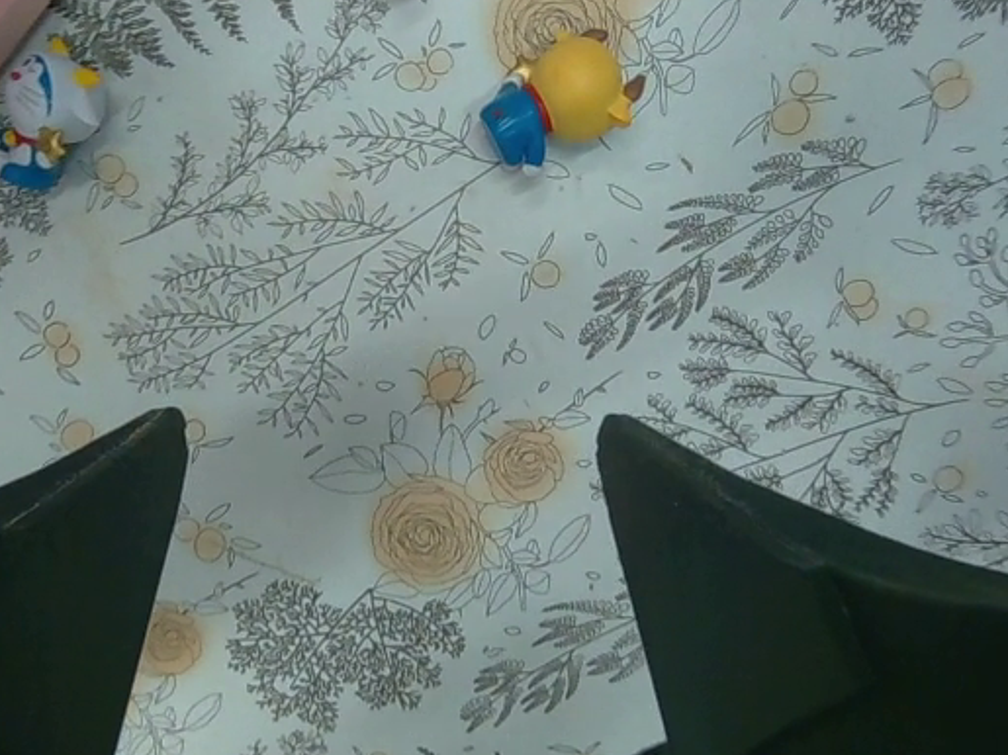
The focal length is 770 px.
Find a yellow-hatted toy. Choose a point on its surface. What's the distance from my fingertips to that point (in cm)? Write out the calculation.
Where the fingertips would meet: at (390, 430), depth ≈ 14.9 cm
Yellow-hatted toy: at (572, 94), depth ≈ 21.7 cm
Forward = object depth − fingertip depth = 21.7 − 14.9 = 6.8 cm
Right of the fingertips ≈ 5.1 cm
Down from the fingertips ≈ -8.7 cm
Distance = √(forward² + right² + down²) = √(6.8² + 5.1² + (-8.7)²) = 12.2 cm
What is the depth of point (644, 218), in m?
0.24
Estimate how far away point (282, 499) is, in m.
0.27
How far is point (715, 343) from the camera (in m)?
0.25
